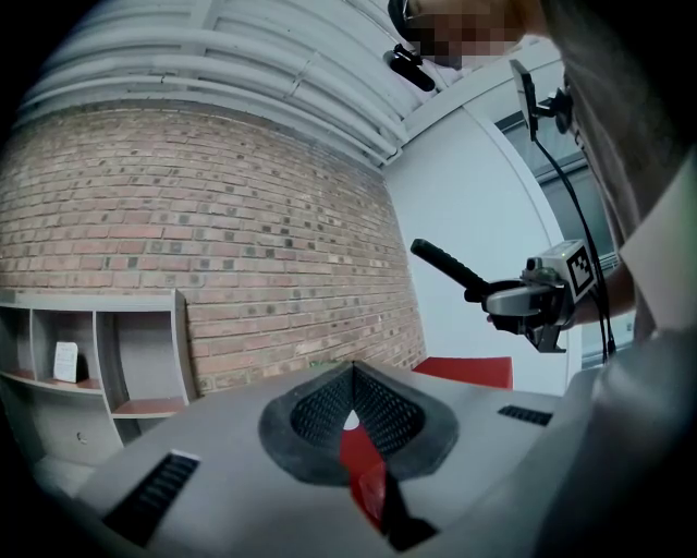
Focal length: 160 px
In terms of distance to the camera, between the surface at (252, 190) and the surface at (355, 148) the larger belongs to the surface at (355, 148).
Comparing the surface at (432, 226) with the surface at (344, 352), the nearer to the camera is the surface at (344, 352).
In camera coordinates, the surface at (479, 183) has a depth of 92.7 centimeters.
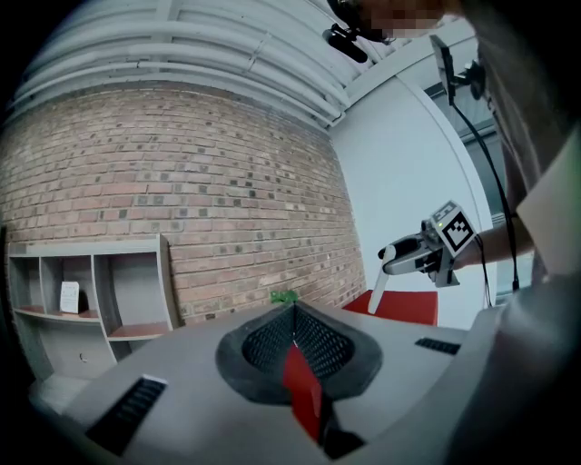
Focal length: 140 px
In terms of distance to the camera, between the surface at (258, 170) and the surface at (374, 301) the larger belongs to the surface at (258, 170).
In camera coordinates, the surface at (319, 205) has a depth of 104.4 centimeters.
